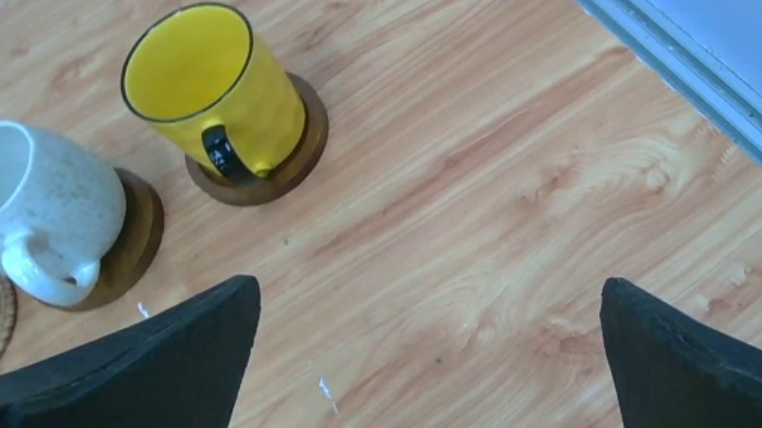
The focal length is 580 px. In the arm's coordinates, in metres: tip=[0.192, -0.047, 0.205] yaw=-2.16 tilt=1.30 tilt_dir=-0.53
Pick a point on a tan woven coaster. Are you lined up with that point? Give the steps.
Tan woven coaster: pixel (0, 300)
Spot straight below the gripper: (512, 396)
Error right in the picture ~ -0.367 m
Error up in the picture ~ 0.074 m
Picture right, in the arm's axes = (cos(yaw), sin(yaw)) = (cos(-2.16), sin(-2.16)) = (-0.556, -0.831)
Picture up, in the arm's axes = (-sin(yaw), cos(yaw)) = (0.831, -0.556)
Move = error right * picture right + error up * picture up = -0.367 * (-0.556, -0.831) + 0.074 * (0.831, -0.556) = (0.266, 0.264) m
Goal = tip + move = (0.192, -0.047) + (0.266, 0.264) = (0.458, 0.217) m
Length of the move = sqrt(0.266**2 + 0.264**2) = 0.375 m
Lined up (within 0.02 m)? 0.375 >= 0.02, so no
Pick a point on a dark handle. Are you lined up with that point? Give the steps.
Dark handle: pixel (219, 148)
Spot straight below the gripper: (512, 396)
Error right in the picture ~ -0.149 m
Error up in the picture ~ 0.128 m
Picture right, in the arm's axes = (cos(yaw), sin(yaw)) = (cos(-2.16), sin(-2.16)) = (-0.556, -0.831)
Picture up, in the arm's axes = (-sin(yaw), cos(yaw)) = (0.831, -0.556)
Move = error right * picture right + error up * picture up = -0.149 * (-0.556, -0.831) + 0.128 * (0.831, -0.556) = (0.189, 0.053) m
Goal = tip + move = (0.192, -0.047) + (0.189, 0.053) = (0.381, 0.006) m
Length of the move = sqrt(0.189**2 + 0.053**2) = 0.196 m
Lined up (within 0.02 m)? 0.196 >= 0.02, so no
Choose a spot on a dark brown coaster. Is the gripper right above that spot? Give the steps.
Dark brown coaster: pixel (130, 258)
Spot straight below the gripper: (512, 396)
Error right in the picture ~ -0.258 m
Error up in the picture ~ 0.096 m
Picture right, in the arm's axes = (cos(yaw), sin(yaw)) = (cos(-2.16), sin(-2.16)) = (-0.556, -0.831)
Picture up, in the arm's axes = (-sin(yaw), cos(yaw)) = (0.831, -0.556)
Move = error right * picture right + error up * picture up = -0.258 * (-0.556, -0.831) + 0.096 * (0.831, -0.556) = (0.223, 0.161) m
Goal = tip + move = (0.192, -0.047) + (0.223, 0.161) = (0.415, 0.114) m
Length of the move = sqrt(0.223**2 + 0.161**2) = 0.275 m
Lined up (within 0.02 m)? 0.275 >= 0.02, so no
